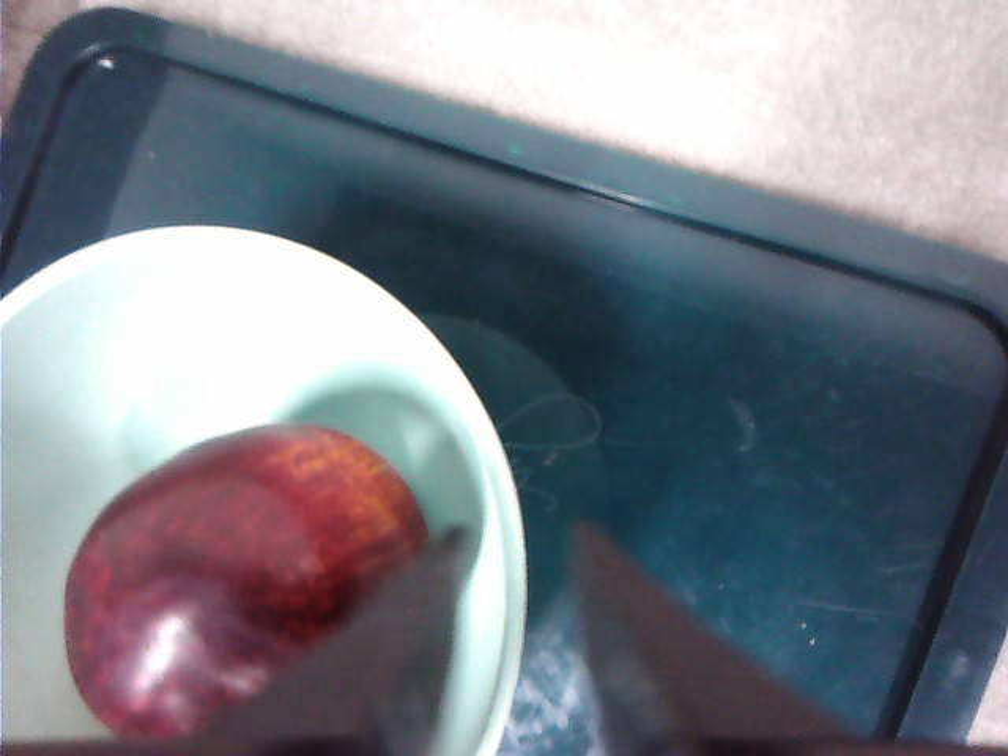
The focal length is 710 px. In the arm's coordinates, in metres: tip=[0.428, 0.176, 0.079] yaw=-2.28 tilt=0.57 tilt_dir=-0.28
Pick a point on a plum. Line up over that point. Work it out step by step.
Plum: at (238, 575)
Going straight down, the gripper lands at: (522, 546)
Error right in the picture ≈ -0.039 m
Error up in the picture ≈ -0.003 m
Picture right, in the arm's axes = (cos(yaw), sin(yaw)) = (cos(-2.28), sin(-2.28)) = (-0.651, -0.759)
Picture up, in the arm's axes = (-sin(yaw), cos(yaw)) = (0.759, -0.651)
Move = error right * picture right + error up * picture up = -0.039 * (-0.651, -0.759) + (-0.003) * (0.759, -0.651) = (0.023, 0.032) m
New position = tip + move = (0.428, 0.176) + (0.023, 0.032) = (0.451, 0.208) m
Length of the move = sqrt(0.023^2 + 0.032^2) = 0.039 m
Lined up to begin with (within 0.02 m)? 0.039 >= 0.02, so no
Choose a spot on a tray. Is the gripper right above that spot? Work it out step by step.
Tray: at (756, 427)
Going straight down, the gripper lands at: (522, 546)
Error right in the picture ≈ 0.042 m
Error up in the picture ≈ 0.023 m
Picture right, in the arm's axes = (cos(yaw), sin(yaw)) = (cos(-2.28), sin(-2.28)) = (-0.651, -0.759)
Picture up, in the arm's axes = (-sin(yaw), cos(yaw)) = (0.759, -0.651)
Move = error right * picture right + error up * picture up = 0.042 * (-0.651, -0.759) + 0.023 * (0.759, -0.651) = (-0.010, -0.047) m
New position = tip + move = (0.428, 0.176) + (-0.010, -0.047) = (0.418, 0.129) m
Length of the move = sqrt((-0.010)^2 + (-0.047)^2) = 0.048 m
Lined up (within 0.02 m)? 0.048 >= 0.02, so no
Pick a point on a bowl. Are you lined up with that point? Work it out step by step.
Bowl: at (159, 348)
Going straight down, the gripper lands at: (522, 546)
Error right in the picture ≈ -0.077 m
Error up in the picture ≈ 0.037 m
Picture right, in the arm's axes = (cos(yaw), sin(yaw)) = (cos(-2.28), sin(-2.28)) = (-0.651, -0.759)
Picture up, in the arm's axes = (-sin(yaw), cos(yaw)) = (0.759, -0.651)
Move = error right * picture right + error up * picture up = -0.077 * (-0.651, -0.759) + 0.037 * (0.759, -0.651) = (0.078, 0.034) m
New position = tip + move = (0.428, 0.176) + (0.078, 0.034) = (0.506, 0.210) m
Length of the move = sqrt(0.078^2 + 0.034^2) = 0.085 m
Lined up (within 0.02 m)? 0.085 >= 0.02, so no
